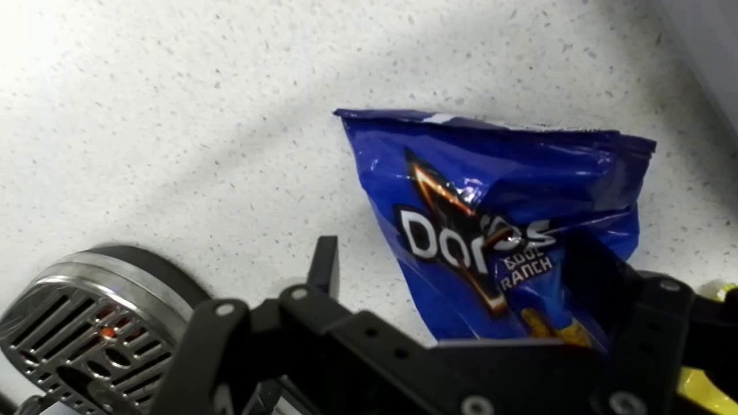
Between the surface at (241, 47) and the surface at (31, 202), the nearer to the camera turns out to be the surface at (241, 47).
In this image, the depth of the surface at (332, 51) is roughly 7.1 inches.
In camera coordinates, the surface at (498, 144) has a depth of 5.7 inches.
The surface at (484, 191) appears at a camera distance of 5.7 inches.
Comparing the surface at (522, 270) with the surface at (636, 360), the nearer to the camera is the surface at (636, 360).
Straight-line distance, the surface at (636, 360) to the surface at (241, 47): 7.2 inches.
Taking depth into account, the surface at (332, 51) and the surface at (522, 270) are 4.7 inches apart.
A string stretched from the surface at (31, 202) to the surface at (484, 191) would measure 12.0 inches.
